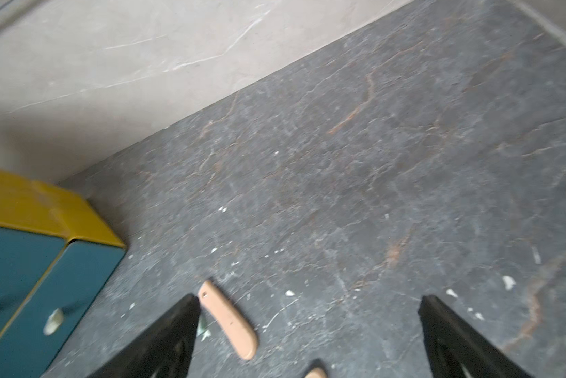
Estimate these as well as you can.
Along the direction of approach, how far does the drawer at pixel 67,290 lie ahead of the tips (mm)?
136
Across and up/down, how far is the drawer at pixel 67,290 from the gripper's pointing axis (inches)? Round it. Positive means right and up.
-13, -7
